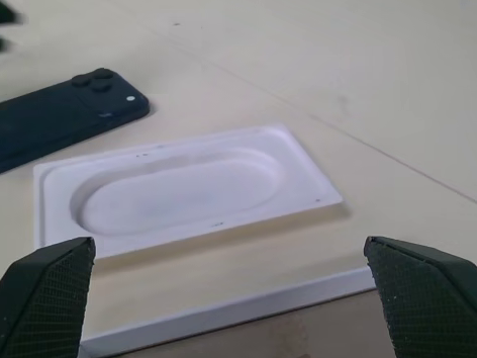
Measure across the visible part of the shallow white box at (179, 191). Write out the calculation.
Actual size ~ 16.6 cm
Edges: (36, 217), (316, 167)
Apparent size = sqrt((316 - 36)**2 + (217 - 167)**2) = 284 px
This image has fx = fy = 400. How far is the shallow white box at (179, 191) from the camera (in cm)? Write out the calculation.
Depth = focal length * actual size / apparent size = 400 * 16.6 / 284 = 23.4 cm
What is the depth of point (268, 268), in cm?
19.7
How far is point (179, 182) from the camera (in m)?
0.245
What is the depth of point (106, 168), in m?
0.247
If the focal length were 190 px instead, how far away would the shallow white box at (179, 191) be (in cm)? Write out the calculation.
Depth = focal length * actual size / apparent size = 190 * 16.6 / 284 = 11.1 cm
